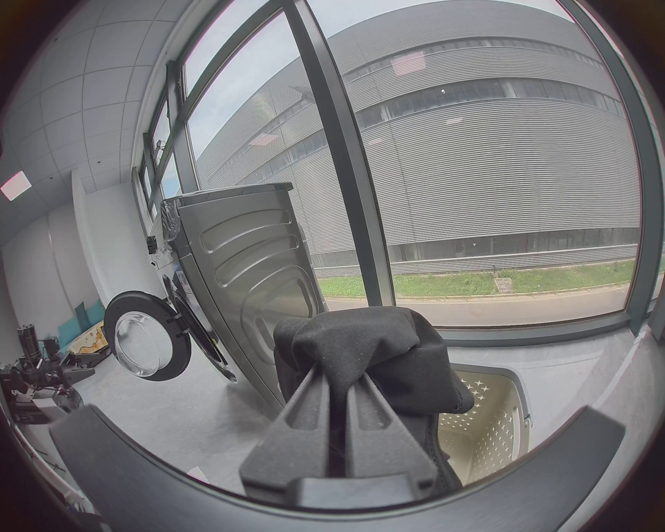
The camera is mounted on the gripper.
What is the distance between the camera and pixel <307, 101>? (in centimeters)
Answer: ~63.8 centimeters
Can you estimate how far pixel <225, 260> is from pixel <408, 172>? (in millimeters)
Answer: ~659 millimeters
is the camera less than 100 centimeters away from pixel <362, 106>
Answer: yes
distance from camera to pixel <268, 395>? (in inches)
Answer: ~17.0 inches
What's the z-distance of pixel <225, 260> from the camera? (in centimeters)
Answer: ~37.9 centimeters
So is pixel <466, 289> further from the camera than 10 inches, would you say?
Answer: yes
